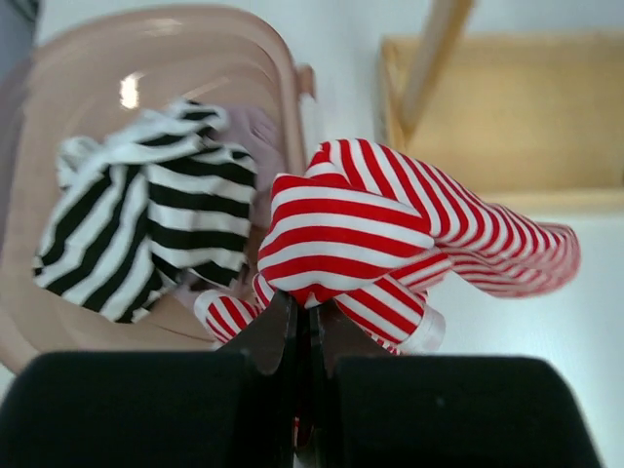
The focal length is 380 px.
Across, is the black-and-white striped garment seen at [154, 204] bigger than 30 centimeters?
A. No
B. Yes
A.
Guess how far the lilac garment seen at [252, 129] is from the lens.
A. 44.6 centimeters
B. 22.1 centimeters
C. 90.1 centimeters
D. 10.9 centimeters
A.
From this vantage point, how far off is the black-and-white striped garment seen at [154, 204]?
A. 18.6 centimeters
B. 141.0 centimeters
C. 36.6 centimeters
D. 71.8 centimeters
C.
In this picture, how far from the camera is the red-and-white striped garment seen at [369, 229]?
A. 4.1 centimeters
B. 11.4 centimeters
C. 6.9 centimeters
B.
